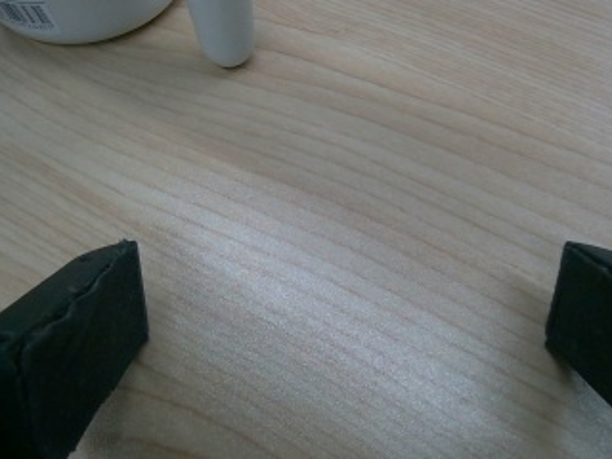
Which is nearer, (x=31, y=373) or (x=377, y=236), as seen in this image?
(x=31, y=373)

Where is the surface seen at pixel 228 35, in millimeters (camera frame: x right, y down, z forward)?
(-23, -57, 122)

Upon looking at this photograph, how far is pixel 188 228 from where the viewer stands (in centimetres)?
11.0

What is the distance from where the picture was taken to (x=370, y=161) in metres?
0.119

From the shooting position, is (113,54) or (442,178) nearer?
(442,178)

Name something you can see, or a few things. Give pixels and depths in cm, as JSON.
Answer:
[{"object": "cup", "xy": [79, 21], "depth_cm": 13.1}]

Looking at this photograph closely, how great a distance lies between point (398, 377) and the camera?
0.092m

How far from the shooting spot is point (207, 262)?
0.347 feet

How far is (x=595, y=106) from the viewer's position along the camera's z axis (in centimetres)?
12.6

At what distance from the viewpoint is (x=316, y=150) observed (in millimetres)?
121

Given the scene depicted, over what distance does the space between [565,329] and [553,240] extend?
0.037 m

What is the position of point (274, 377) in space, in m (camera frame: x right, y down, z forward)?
(-0.007, 0.033, 0.093)

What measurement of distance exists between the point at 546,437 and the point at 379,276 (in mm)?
48

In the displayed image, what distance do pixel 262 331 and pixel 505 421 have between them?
0.185 ft

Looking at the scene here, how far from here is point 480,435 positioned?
8.7 centimetres

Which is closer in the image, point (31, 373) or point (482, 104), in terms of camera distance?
point (31, 373)

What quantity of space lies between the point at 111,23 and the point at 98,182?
0.182 feet

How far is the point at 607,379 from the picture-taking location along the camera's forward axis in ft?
0.221
